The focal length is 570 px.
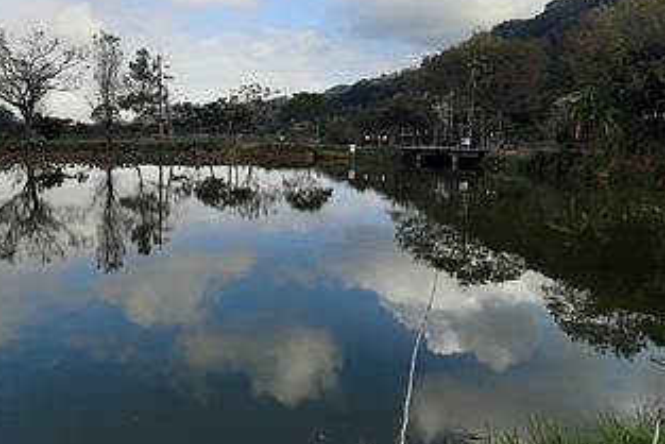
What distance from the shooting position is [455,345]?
23.6ft

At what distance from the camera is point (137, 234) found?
514 inches

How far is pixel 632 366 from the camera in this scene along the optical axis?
6.82 metres

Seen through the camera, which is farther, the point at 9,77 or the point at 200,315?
the point at 9,77

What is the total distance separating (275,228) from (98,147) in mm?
31547

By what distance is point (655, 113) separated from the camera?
29158 mm

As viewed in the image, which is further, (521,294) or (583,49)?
(583,49)

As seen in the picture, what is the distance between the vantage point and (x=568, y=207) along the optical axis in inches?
815

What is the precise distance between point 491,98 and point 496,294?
39.5m

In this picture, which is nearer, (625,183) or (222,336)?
(222,336)

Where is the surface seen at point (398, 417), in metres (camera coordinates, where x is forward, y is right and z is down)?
(5.17, 0.54, 1.71)

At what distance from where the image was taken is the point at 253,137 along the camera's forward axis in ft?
171

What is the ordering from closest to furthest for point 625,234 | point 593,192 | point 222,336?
point 222,336 < point 625,234 < point 593,192

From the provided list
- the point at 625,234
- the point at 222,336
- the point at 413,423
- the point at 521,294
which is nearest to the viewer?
the point at 413,423

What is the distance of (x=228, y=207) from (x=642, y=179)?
20376mm

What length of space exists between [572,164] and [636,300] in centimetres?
2552

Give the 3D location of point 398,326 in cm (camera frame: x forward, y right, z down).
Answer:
(766, 80, 135)

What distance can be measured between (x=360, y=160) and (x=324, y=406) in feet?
132

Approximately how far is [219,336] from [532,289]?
5.64m

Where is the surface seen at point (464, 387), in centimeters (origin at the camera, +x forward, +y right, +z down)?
(594, 126, 164)

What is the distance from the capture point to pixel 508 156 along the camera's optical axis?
3888 centimetres

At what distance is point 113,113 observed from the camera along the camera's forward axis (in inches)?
1861

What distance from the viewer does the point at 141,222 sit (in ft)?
49.1
